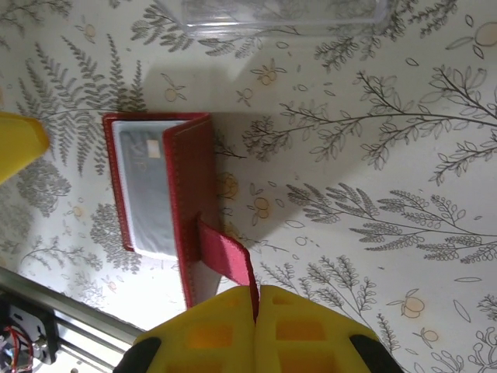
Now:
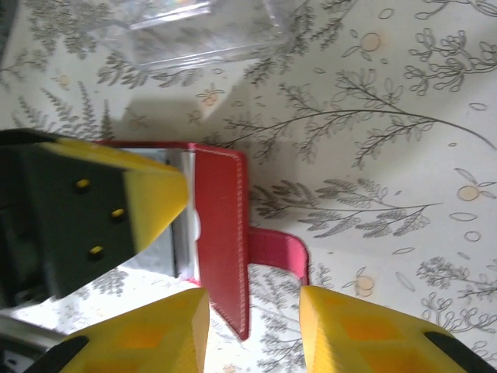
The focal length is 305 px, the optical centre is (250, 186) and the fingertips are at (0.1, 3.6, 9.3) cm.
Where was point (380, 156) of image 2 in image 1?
[466, 174]
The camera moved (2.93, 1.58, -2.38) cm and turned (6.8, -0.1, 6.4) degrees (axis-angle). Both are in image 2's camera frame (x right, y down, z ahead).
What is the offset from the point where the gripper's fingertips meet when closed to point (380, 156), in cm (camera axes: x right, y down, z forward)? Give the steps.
In image 1: (466, 174)
Lens distortion: small
With the camera's turn undone = (466, 174) rotated by (-6.8, 0.1, -6.4) degrees = (466, 186)
Parallax in x = 466 - 380 = 86 px
Pixels from centre = 466 - 250 = 216 px
Depth = (focal length * move right - pixels from centre * move ahead) / parallax = (305 * 2.93 - 216 * (-2.38)) / 86 = (893.65 - (-514.08)) / 86 = 1407.73 / 86 = 16.4 cm
Right of the camera = (x - centre x) * depth / focal length = (380 - 250) * 16.4 / 305 = 7.0 cm
Down from the camera = (y - centre y) * depth / focal length = (156 - 186) * 16.4 / 305 = -1.6 cm
From the fingertips = (right, down, depth) - fingertips = (7.0, -1.6, 16.4) - (0.1, 3.6, 9.3) = (6.9, -5.2, 7.1) cm
Between the fingers? no
